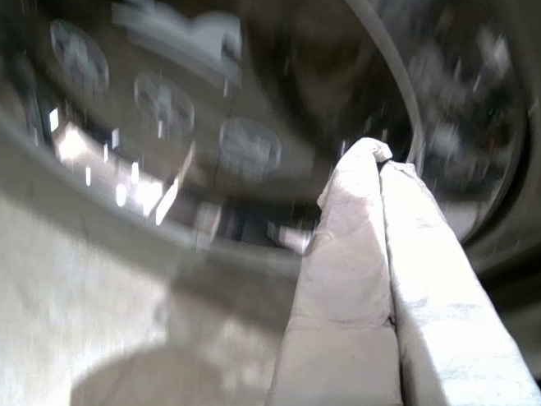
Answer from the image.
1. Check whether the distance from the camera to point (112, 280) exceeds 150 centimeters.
no
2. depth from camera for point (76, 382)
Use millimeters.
891 millimeters
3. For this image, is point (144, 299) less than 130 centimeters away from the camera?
yes
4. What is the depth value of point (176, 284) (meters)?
0.957 meters
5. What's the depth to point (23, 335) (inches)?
35.7 inches
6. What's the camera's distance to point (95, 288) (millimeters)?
950 millimeters
